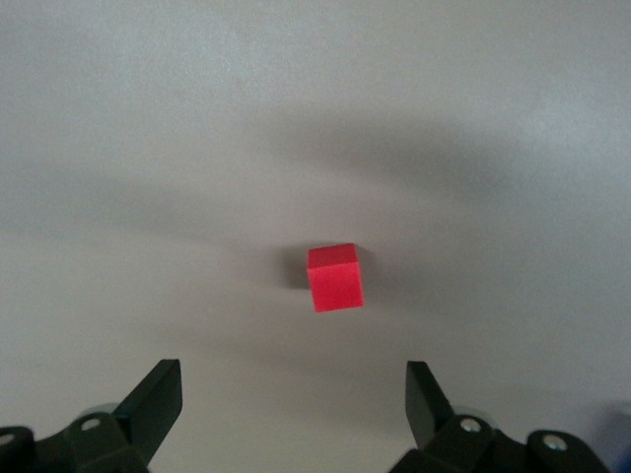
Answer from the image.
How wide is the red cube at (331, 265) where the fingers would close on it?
3.2 cm
